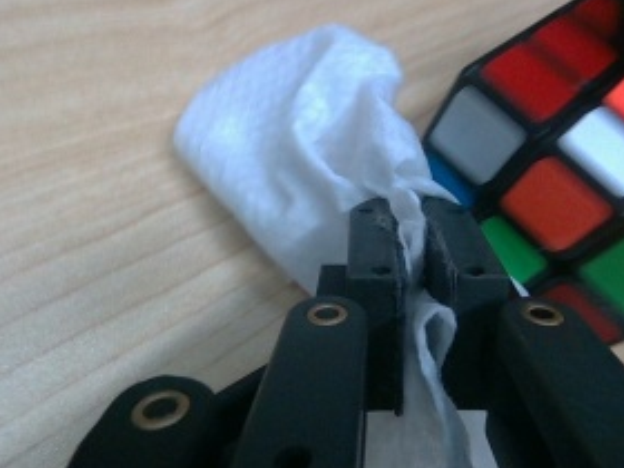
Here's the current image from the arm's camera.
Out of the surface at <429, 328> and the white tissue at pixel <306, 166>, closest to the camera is the surface at <429, 328>.
